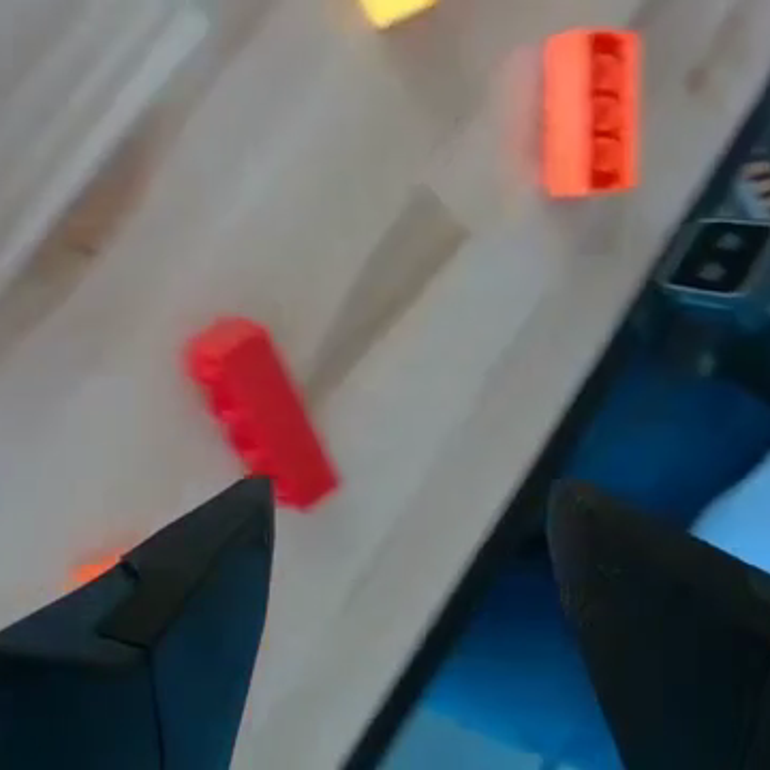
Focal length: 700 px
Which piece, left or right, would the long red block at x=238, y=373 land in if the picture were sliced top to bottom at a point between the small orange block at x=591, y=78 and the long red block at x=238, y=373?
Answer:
left
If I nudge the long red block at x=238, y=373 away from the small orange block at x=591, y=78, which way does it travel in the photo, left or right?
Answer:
left
